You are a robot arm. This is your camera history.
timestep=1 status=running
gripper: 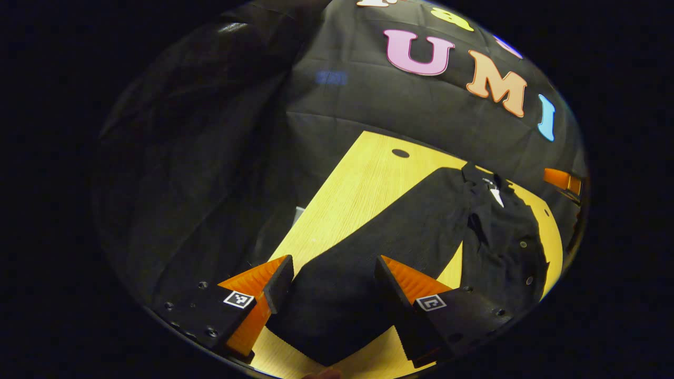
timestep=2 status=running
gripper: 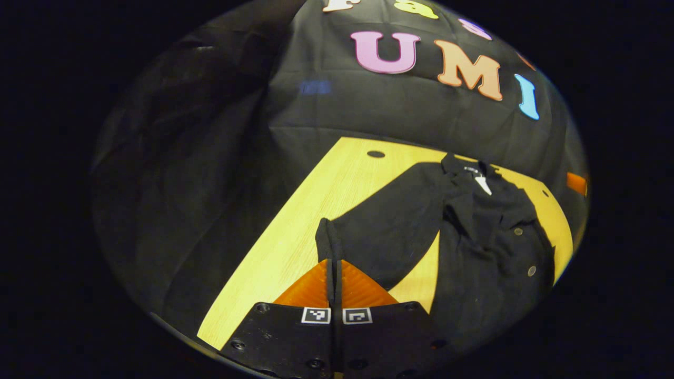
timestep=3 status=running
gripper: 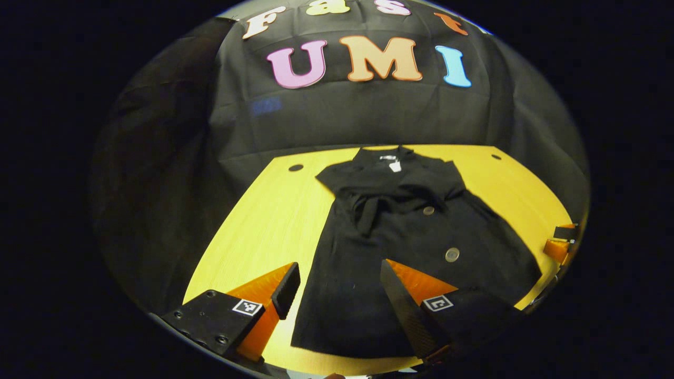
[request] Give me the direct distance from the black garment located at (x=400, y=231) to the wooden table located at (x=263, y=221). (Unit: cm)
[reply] 26.9 cm
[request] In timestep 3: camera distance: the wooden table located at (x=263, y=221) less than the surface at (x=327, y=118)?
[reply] Yep
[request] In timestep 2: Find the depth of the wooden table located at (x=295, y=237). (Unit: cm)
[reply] 21.1 cm
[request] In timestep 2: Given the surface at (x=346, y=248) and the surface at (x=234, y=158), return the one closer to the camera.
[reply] The surface at (x=346, y=248)
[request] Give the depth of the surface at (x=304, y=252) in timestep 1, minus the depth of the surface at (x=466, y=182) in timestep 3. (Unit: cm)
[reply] -18.6 cm
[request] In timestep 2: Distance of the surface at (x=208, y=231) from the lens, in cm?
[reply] 38.3 cm
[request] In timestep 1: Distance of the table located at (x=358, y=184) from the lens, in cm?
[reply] 28.5 cm
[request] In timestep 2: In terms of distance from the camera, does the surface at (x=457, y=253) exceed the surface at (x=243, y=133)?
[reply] Nope
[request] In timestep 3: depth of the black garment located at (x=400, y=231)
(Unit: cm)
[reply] 23.7 cm
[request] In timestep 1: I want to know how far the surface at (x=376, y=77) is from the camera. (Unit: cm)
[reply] 50.9 cm
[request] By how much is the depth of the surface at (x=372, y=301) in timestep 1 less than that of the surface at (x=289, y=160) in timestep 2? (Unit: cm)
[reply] 72.0 cm
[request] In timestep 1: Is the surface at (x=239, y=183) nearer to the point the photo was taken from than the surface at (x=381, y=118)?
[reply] Yep
